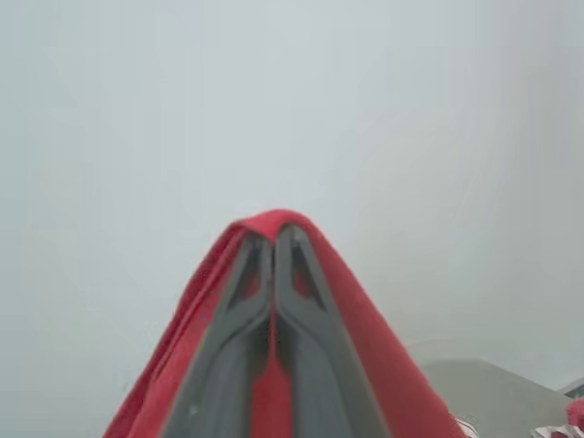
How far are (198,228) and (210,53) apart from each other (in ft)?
0.72

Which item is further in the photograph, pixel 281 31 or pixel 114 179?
pixel 281 31

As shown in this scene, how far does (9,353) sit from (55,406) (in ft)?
0.28

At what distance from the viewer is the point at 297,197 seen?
26.15 inches

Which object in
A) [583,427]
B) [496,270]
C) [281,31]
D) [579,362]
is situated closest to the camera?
[583,427]

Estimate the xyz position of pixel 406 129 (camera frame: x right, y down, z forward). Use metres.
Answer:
(0.185, -0.146, 0.760)

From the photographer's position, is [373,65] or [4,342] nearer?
[4,342]

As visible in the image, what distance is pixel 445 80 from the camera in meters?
0.80

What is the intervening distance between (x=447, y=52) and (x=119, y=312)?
659 mm

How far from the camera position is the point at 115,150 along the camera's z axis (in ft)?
1.73

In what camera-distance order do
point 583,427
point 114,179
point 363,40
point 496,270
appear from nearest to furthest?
point 583,427 < point 114,179 < point 363,40 < point 496,270

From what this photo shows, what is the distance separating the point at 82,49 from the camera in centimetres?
49.1

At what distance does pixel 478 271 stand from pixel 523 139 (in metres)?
0.28

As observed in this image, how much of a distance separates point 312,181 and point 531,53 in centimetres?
55.9

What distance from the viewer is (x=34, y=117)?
47.6 centimetres

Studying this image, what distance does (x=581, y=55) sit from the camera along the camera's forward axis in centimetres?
101.3

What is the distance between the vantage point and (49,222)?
0.49 metres

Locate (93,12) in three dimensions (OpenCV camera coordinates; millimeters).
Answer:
(-218, -227, 492)

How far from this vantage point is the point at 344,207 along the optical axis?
711 millimetres

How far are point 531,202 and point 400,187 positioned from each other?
14.45 inches

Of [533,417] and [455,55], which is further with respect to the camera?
[455,55]

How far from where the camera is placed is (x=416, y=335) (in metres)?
0.83

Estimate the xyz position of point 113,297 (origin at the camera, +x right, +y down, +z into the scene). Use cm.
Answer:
(-21.4, 9.3, 53.9)
